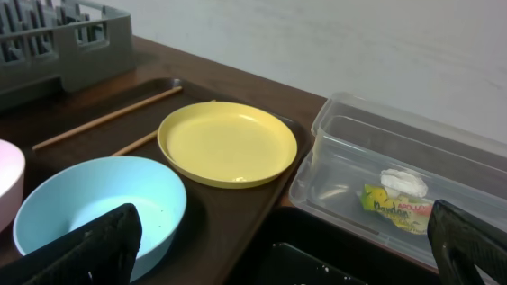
the bowl seen at (x=7, y=155) offset from the jaw tips along pointing direction	0.15 m.
